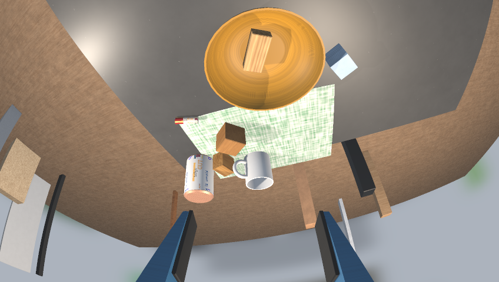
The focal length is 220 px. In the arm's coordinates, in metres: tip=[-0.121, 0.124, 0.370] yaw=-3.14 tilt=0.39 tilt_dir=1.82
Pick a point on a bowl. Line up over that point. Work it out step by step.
Bowl: at (282, 63)
Spot straight below the gripper: (236, 22)
Error right in the picture ≈ 0.076 m
Error up in the picture ≈ -0.086 m
Picture right, in the arm's axes = (cos(yaw), sin(yaw)) = (cos(-3.14), sin(-3.14)) = (-1.000, -0.002)
Picture up, in the arm's axes = (-sin(yaw), cos(yaw)) = (0.002, -1.000)
Move = error right · picture right + error up · picture up = 0.076 · (-1.000, -0.002) + (-0.086) · (0.002, -1.000) = (-0.076, 0.086) m
New position = tip + move = (-0.121, 0.124) + (-0.076, 0.086) = (-0.197, 0.210) m
Length of the move = √((-0.076)² + 0.086²) = 0.115 m
Already lined up (within 0.02 m)? 0.115 ≥ 0.02, so no
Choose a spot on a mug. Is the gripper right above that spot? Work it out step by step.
Mug: at (256, 169)
Spot straight below the gripper: (236, 22)
Error right in the picture ≈ 0.024 m
Error up in the picture ≈ -0.348 m
Picture right, in the arm's axes = (cos(yaw), sin(yaw)) = (cos(-3.14), sin(-3.14)) = (-1.000, -0.002)
Picture up, in the arm's axes = (-sin(yaw), cos(yaw)) = (0.002, -1.000)
Move = error right · picture right + error up · picture up = 0.024 · (-1.000, -0.002) + (-0.348) · (0.002, -1.000) = (-0.025, 0.348) m
New position = tip + move = (-0.121, 0.124) + (-0.025, 0.348) = (-0.146, 0.472) m
Length of the move = √((-0.025)² + 0.348²) = 0.349 m
Lined up (within 0.02 m)? 0.349 ≥ 0.02, so no
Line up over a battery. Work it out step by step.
Battery: at (186, 120)
Spot straight below the gripper: (236, 22)
Error right in the picture ≈ -0.117 m
Error up in the picture ≈ -0.202 m
Picture right, in the arm's axes = (cos(yaw), sin(yaw)) = (cos(-3.14), sin(-3.14)) = (-1.000, -0.002)
Picture up, in the arm's axes = (-sin(yaw), cos(yaw)) = (0.002, -1.000)
Move = error right · picture right + error up · picture up = -0.117 · (-1.000, -0.002) + (-0.202) · (0.002, -1.000) = (0.117, 0.202) m
New position = tip + move = (-0.121, 0.124) + (0.117, 0.202) = (-0.004, 0.326) m
Length of the move = √(0.117² + 0.202²) = 0.233 m
Already lined up (within 0.02 m)? 0.233 ≥ 0.02, so no
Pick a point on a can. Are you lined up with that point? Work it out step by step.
Can: at (199, 178)
Spot straight below the gripper: (236, 22)
Error right in the picture ≈ -0.115 m
Error up in the picture ≈ -0.338 m
Picture right, in the arm's axes = (cos(yaw), sin(yaw)) = (cos(-3.14), sin(-3.14)) = (-1.000, -0.002)
Picture up, in the arm's axes = (-sin(yaw), cos(yaw)) = (0.002, -1.000)
Move = error right · picture right + error up · picture up = -0.115 · (-1.000, -0.002) + (-0.338) · (0.002, -1.000) = (0.114, 0.338) m
New position = tip + move = (-0.121, 0.124) + (0.114, 0.338) = (-0.007, 0.462) m
Length of the move = √(0.114² + 0.338²) = 0.357 m
Lined up (within 0.02 m)? 0.357 ≥ 0.02, so no
